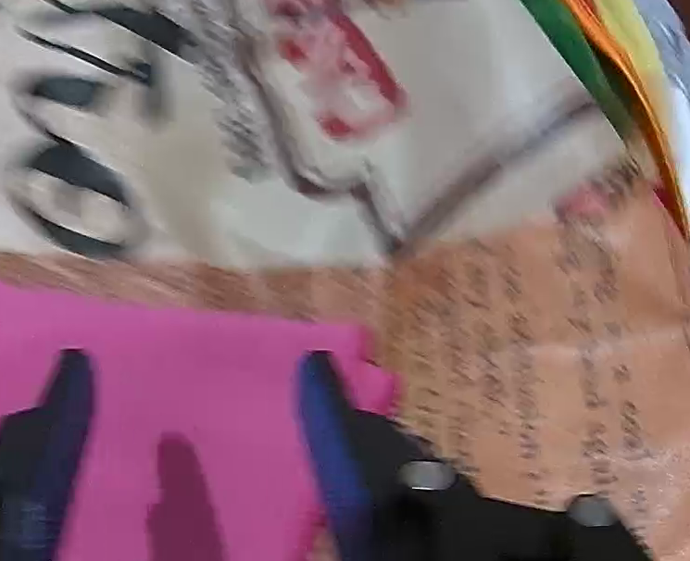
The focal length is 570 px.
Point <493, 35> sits 20.8 cm from the camera.
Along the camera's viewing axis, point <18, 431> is 7.9 cm out.
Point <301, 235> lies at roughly 22.7 cm from the camera.
